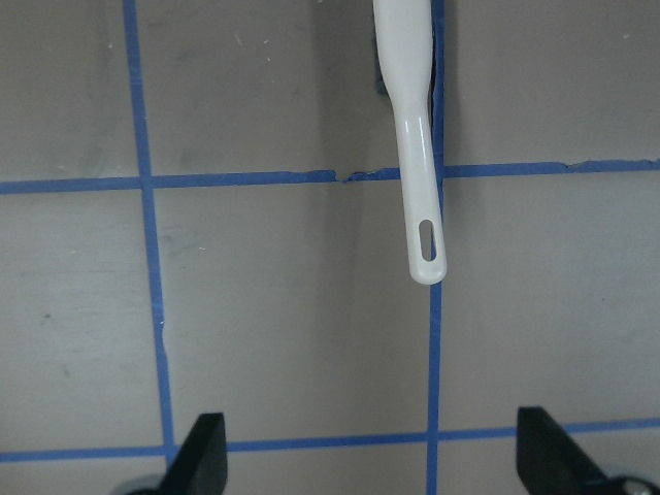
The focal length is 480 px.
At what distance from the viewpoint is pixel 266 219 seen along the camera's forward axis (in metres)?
0.397

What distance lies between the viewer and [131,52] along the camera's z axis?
0.368 m

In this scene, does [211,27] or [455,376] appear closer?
[211,27]

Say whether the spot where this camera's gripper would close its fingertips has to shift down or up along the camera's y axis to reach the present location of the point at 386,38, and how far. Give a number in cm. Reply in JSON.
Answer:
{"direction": "up", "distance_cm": 20.0}

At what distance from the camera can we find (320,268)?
1.336ft

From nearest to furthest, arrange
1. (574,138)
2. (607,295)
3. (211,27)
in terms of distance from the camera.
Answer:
(211,27)
(574,138)
(607,295)

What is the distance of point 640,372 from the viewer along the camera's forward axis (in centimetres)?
43.8

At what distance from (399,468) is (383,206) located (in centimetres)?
24.6

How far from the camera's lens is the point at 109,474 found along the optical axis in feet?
1.432

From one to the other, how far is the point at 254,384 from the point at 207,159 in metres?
0.199

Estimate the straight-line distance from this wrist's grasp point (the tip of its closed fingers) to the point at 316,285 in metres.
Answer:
0.252

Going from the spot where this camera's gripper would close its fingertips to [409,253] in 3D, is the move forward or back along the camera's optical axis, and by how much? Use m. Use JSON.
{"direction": "forward", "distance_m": 0.159}

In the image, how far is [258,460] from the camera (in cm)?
44.0

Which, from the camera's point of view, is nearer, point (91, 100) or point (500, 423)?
point (91, 100)

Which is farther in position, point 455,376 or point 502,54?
point 455,376

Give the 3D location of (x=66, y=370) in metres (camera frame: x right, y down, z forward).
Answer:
(-0.230, 0.106, 0.415)

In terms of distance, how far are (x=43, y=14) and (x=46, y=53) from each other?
0.090 feet

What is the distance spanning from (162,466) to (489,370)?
0.310m

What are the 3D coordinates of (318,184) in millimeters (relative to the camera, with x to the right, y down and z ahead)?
(-11, -53, 393)

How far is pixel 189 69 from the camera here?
1.221 ft

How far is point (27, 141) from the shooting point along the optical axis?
37.7 centimetres

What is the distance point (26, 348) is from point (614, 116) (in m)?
0.531

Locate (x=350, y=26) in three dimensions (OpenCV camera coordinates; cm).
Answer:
(1.5, -17.3, 37.0)

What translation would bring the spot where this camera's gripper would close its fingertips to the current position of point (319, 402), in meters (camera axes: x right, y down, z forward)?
(-0.023, 0.080, 0.270)

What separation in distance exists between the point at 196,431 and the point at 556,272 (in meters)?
0.368

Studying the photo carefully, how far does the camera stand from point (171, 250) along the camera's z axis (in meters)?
0.399

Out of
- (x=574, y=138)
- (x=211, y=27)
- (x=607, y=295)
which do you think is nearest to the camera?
(x=211, y=27)
